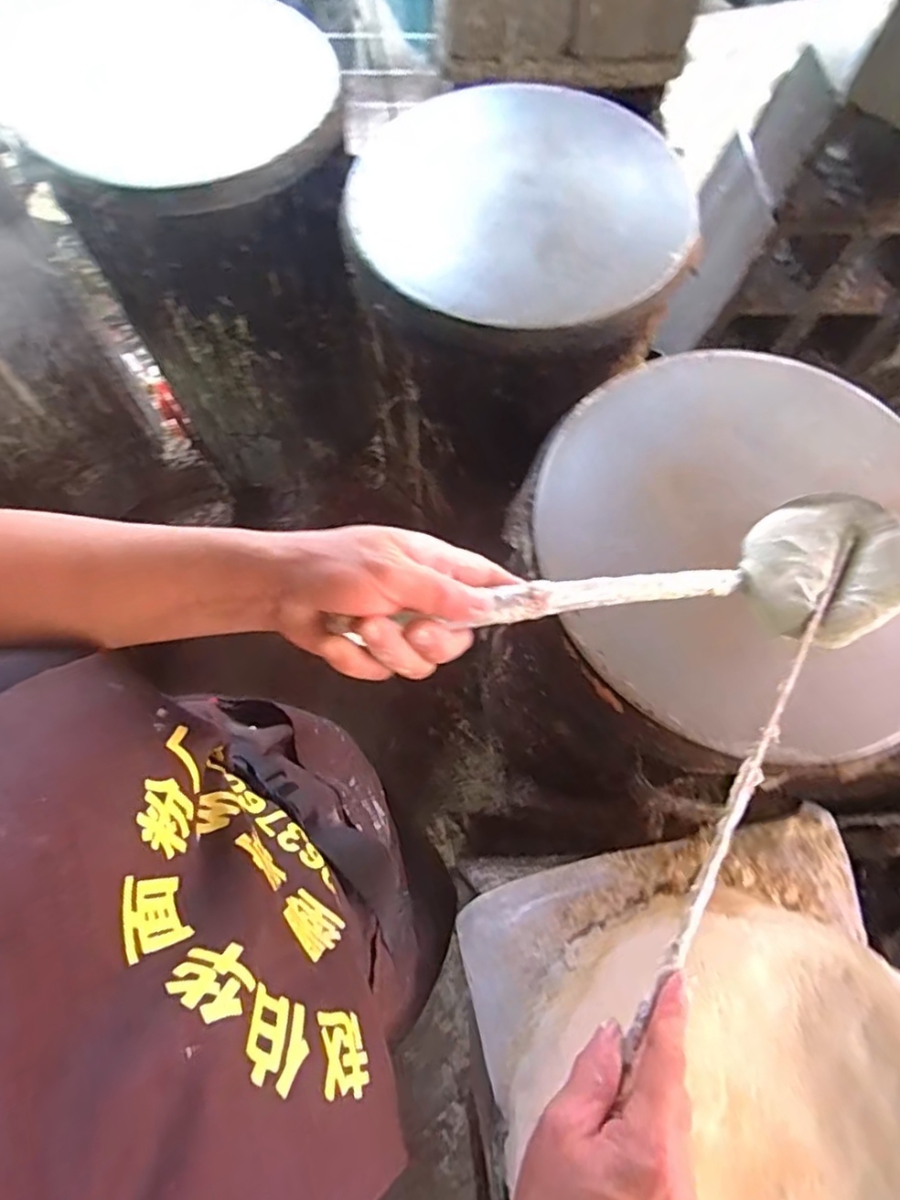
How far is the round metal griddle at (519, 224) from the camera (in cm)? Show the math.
Opposite edges: (342, 208), (698, 208)
Actual size ≈ 39.7 cm
Apparent size = 698 - 342 = 356 px
Focal length ≈ 610 px
Distance from the camera = focal length * actual size / apparent size = 610 * 39.7 / 356 = 68.0 cm
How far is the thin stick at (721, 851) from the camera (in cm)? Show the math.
Opposite edges: (856, 536), (619, 1096)
Actual size ≈ 35.3 cm
Apparent size = sqrt((856 - 619)^2 + (1096 - 536)^2) = 608 px
Distance from the camera = focal length * actual size / apparent size = 610 * 35.3 / 608 = 35.4 cm
